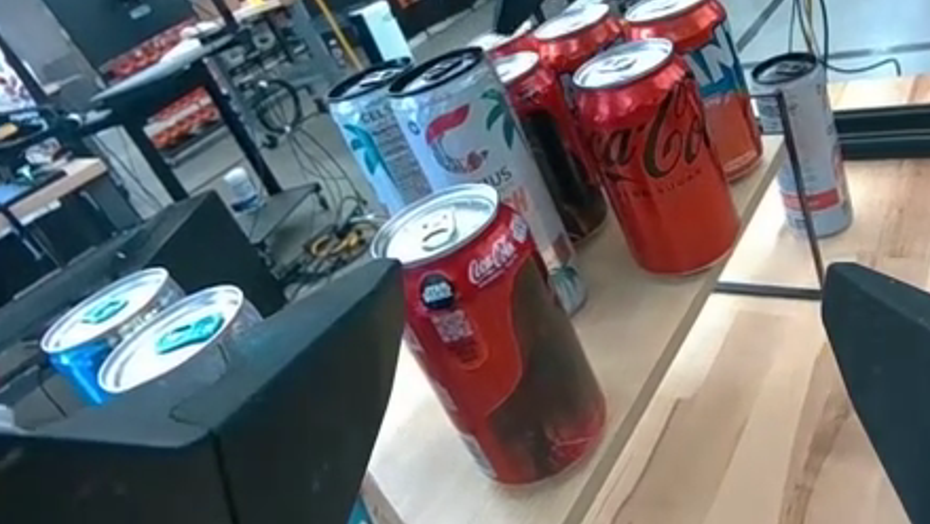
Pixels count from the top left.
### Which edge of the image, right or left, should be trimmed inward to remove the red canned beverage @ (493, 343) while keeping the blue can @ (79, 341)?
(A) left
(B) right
(B)

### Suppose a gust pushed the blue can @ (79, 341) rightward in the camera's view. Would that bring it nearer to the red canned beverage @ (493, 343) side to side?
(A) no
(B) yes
(B)

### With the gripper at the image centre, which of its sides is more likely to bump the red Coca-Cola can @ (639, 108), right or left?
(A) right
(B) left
(A)

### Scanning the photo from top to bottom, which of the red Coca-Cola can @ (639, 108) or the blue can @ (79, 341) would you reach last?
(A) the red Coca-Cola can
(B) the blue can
(B)

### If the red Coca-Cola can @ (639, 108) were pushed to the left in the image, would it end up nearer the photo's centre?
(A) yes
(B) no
(A)

